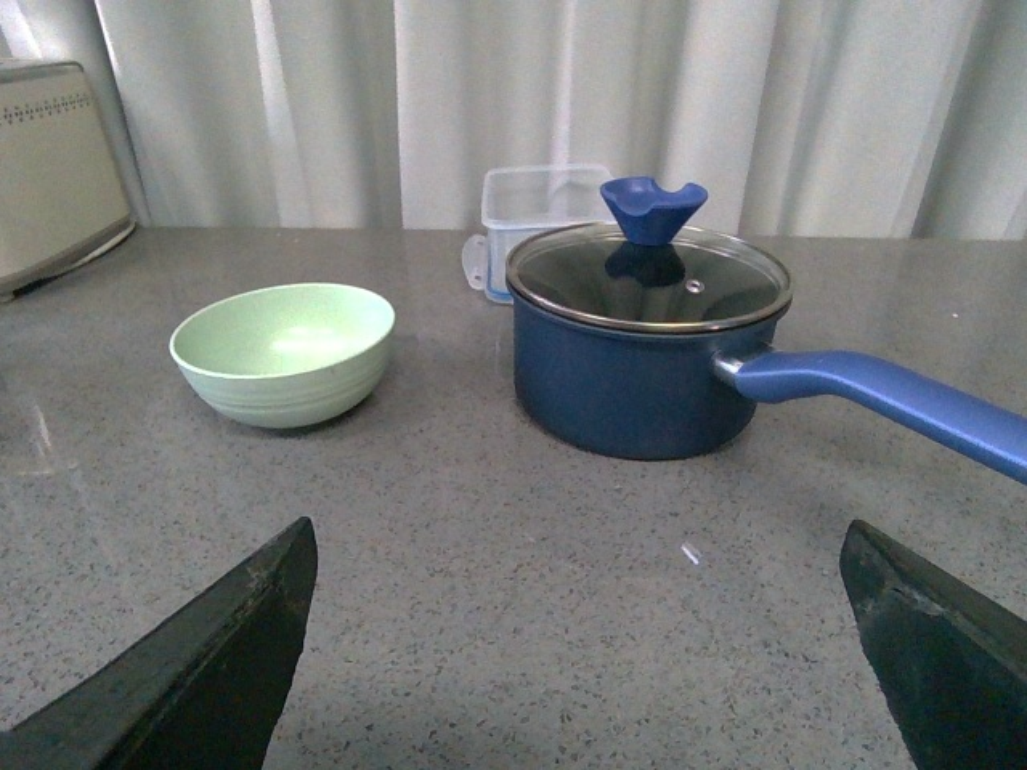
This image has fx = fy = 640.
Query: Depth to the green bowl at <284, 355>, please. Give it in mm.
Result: 448 millimetres
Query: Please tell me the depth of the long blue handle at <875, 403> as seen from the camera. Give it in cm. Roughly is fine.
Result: 26 centimetres
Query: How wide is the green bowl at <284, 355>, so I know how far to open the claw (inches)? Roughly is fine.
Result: 5 inches
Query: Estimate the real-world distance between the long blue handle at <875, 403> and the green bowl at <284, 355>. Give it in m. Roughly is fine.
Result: 0.36 metres
